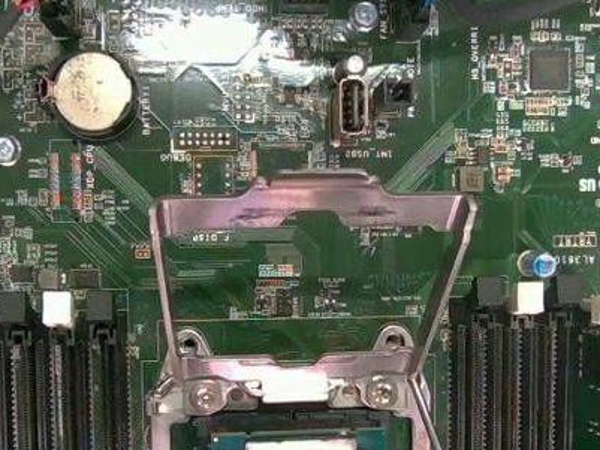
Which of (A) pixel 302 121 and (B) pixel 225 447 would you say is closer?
(B) pixel 225 447

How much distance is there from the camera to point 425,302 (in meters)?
0.166

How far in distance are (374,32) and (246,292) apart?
0.080 meters

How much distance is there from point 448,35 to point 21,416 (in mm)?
156

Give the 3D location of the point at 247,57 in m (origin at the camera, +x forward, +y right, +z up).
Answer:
(0.163, -0.014, 0.045)

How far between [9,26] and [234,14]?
0.057 m

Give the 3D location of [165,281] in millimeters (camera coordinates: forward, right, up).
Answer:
(157, -36, -15)

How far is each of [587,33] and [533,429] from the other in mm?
113

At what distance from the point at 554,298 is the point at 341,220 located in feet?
0.191

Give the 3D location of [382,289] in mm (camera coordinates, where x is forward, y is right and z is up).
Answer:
(165, 23, -18)

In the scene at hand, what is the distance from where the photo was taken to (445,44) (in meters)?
0.170

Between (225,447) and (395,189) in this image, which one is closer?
(225,447)

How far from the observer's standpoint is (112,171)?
0.519ft

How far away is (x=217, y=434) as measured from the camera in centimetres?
14.6

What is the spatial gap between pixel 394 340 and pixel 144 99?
0.095 metres

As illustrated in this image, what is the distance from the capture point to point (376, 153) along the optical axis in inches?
6.56

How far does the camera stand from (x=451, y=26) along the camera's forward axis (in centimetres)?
17.0

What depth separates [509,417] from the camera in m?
0.165

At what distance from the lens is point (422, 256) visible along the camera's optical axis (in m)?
0.167

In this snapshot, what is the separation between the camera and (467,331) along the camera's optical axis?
0.165 m
